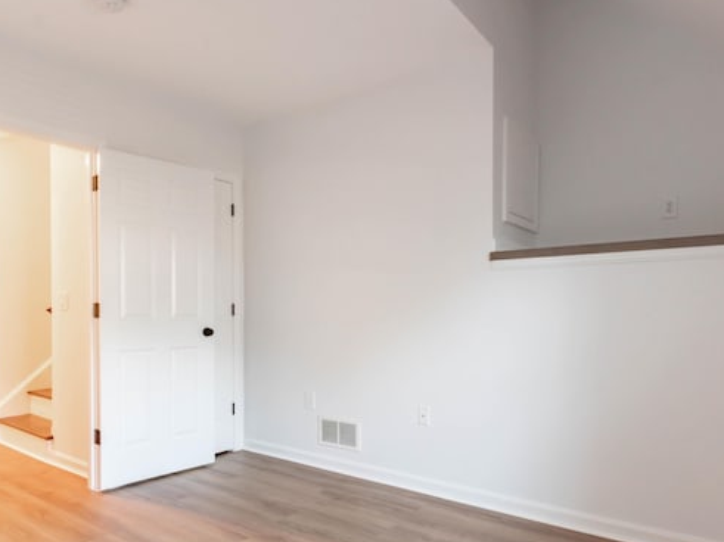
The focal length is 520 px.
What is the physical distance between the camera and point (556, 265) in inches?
104

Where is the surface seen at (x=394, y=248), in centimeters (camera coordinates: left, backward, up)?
(-20, -323, 14)

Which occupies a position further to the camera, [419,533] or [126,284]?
[126,284]

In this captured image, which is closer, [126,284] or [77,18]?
[77,18]

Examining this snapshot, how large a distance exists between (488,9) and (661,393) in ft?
6.91

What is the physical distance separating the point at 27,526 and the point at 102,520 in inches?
13.3

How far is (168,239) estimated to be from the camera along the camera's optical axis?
3431 mm

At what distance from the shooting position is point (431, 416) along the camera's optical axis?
9.91 ft

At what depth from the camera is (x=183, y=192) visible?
11.5 feet

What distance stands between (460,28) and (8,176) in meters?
3.91

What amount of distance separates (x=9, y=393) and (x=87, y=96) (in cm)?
269

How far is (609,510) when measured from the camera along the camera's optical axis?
2.45 meters

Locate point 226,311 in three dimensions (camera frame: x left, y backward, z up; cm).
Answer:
(101, -390, -30)

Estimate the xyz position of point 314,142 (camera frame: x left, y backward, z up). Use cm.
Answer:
(33, -366, 89)

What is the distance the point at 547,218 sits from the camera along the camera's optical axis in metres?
3.44

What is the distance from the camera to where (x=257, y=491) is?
120 inches

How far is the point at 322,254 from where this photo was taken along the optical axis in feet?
11.7

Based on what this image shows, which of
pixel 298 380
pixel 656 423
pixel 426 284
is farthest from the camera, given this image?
pixel 298 380

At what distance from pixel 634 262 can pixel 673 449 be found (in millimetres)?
858

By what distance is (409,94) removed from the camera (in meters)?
3.18

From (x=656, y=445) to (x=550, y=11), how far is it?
107 inches

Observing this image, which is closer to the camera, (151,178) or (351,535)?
(351,535)

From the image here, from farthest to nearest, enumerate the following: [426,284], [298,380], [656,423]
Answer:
[298,380] > [426,284] > [656,423]
